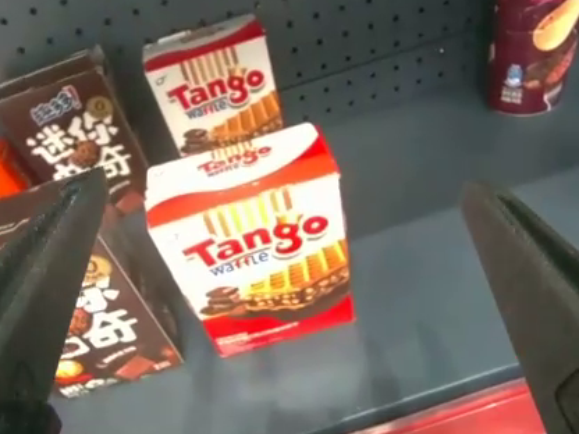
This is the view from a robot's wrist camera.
Prompt: Does point (93,203) lie farther from the camera than point (249,81)? Yes or no?
Response: no

Prompt: What is the distance between the camera and point (177,373), in centimetres? Answer in a sentence.
Response: The camera is 31.1 cm from point (177,373).

Prompt: I want to know how far point (114,79) is from the camera. [centimetres] Tell me briefly.
Response: About 35.2 cm from the camera.

Prompt: At what distance from the camera does point (323,245) appear, in centimetres? Tell me briefly.
Response: Around 25.9 cm.

Prompt: What's the depth of point (102,56) in this frame, in centimetres? Tell me briefly.
Response: Somewhere near 34.0 cm.

Prompt: Can you tell how far point (183,263) is from the camera, in centimetres? Answer in a sentence.
Response: That's 23.9 cm.

